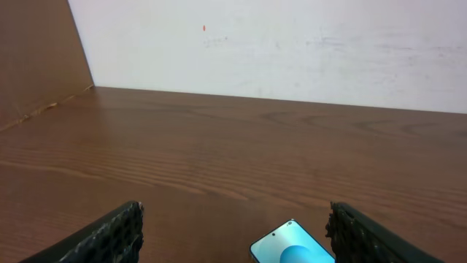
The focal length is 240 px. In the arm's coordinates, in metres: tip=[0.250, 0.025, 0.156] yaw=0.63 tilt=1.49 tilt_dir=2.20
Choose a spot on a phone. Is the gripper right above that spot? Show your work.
Phone: at (287, 245)
Spot straight below the gripper: below the picture
Offset right in the picture ≈ 0.059 m
Offset up in the picture ≈ 0.092 m
Picture right, in the arm's axes = (cos(yaw), sin(yaw)) = (cos(0.63), sin(0.63)) = (0.808, 0.589)
Picture up, in the arm's axes = (-sin(yaw), cos(yaw)) = (-0.589, 0.808)
Move = offset right × picture right + offset up × picture up = 0.059 × (0.808, 0.589) + 0.092 × (-0.589, 0.808) = (-0.007, 0.109) m
Target = tip + move = (0.250, 0.025) + (-0.007, 0.109) = (0.243, 0.134) m
Length of the move = √((-0.007)² + 0.109²) = 0.109 m
Lined up (within 0.02 m)? 0.109 ≥ 0.02, so no
